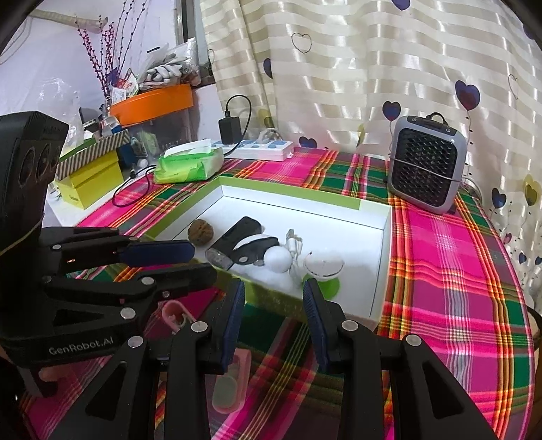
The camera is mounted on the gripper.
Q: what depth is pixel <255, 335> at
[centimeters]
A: About 15.1 cm.
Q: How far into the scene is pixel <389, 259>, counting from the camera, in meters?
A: About 0.157 m.
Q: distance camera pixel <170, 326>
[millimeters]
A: About 143 mm.
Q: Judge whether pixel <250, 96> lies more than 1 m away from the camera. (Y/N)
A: N.
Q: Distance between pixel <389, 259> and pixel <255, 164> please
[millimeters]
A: About 343 mm.
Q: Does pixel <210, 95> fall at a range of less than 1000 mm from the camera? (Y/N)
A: Y.
